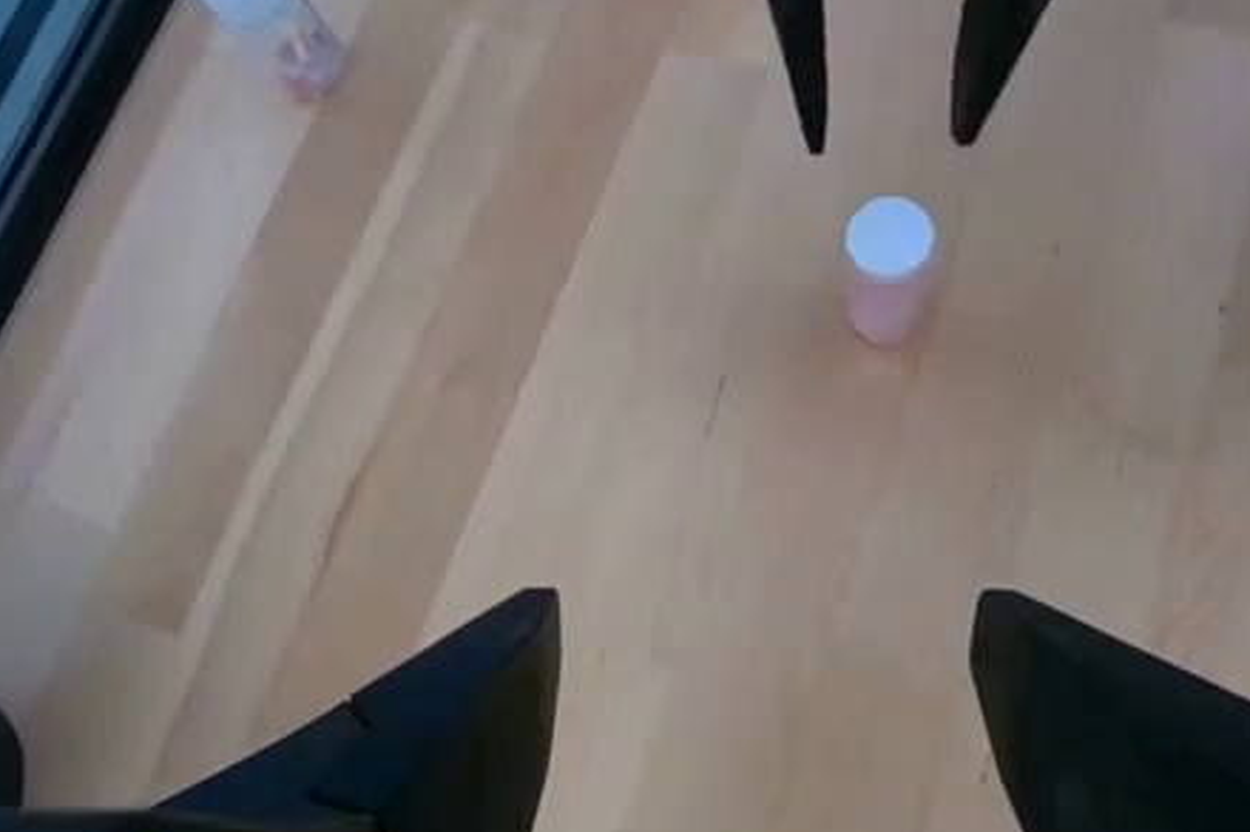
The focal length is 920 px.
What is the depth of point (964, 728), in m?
0.303
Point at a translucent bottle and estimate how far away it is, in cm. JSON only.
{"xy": [259, 7], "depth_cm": 36.3}
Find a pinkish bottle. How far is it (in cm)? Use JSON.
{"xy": [890, 237], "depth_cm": 28.3}
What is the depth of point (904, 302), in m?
0.306
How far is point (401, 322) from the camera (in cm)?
37.4
